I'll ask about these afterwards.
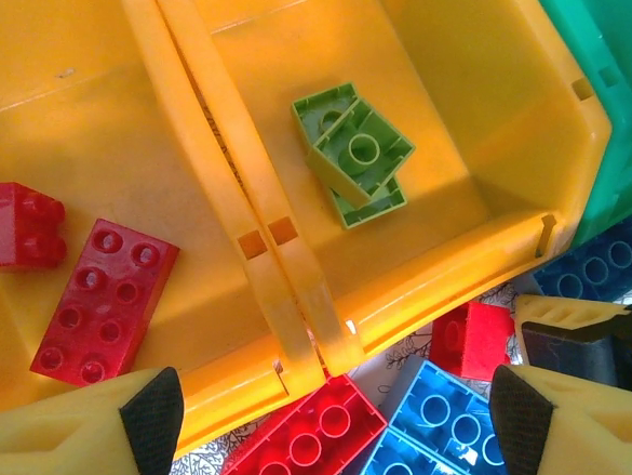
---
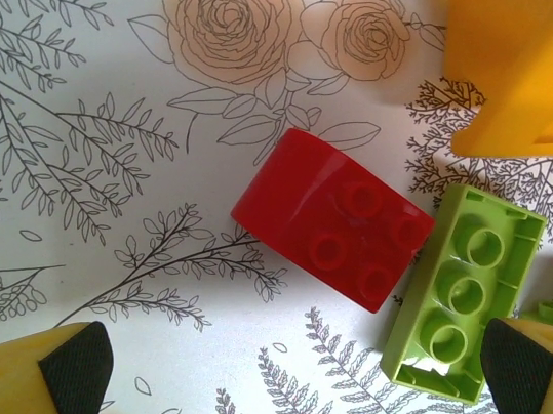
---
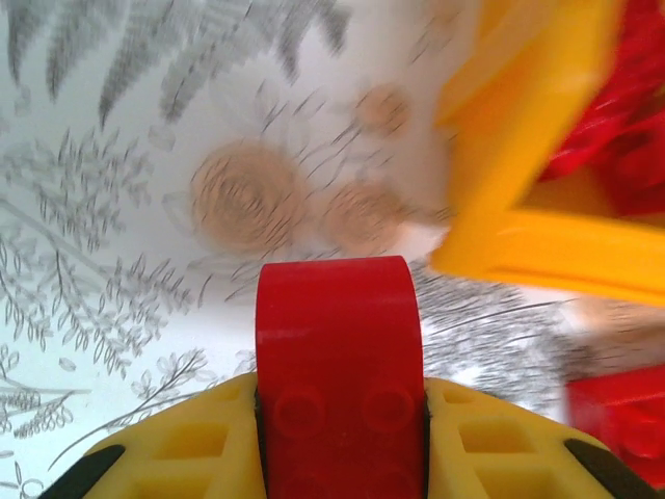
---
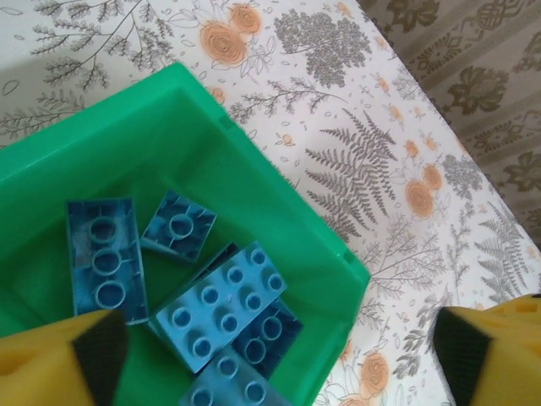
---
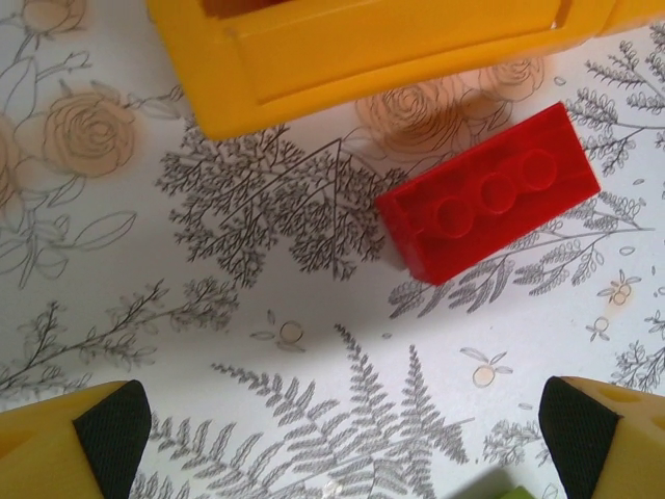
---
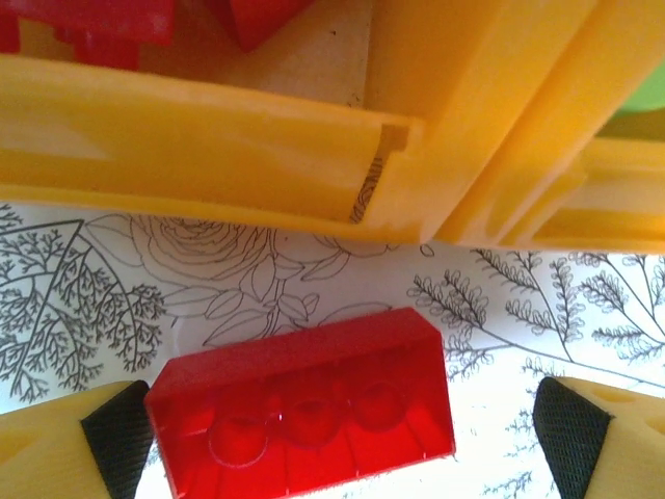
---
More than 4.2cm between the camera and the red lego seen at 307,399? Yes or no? Yes
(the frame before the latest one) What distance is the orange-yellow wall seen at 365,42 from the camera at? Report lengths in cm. The camera is 10.0cm from the orange-yellow wall seen at 365,42.
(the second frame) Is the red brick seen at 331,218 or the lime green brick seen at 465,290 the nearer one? That would be the red brick.
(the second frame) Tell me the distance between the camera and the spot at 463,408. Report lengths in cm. It's roughly 14.2cm from the lens.
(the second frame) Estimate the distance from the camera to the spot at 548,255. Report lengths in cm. Estimated at 14.0cm.
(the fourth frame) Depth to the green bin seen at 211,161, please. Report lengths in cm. Close to 16.5cm.
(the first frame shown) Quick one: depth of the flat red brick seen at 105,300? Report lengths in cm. Approximately 16.9cm.
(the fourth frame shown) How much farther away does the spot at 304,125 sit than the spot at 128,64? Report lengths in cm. Around 6.5cm, I think.
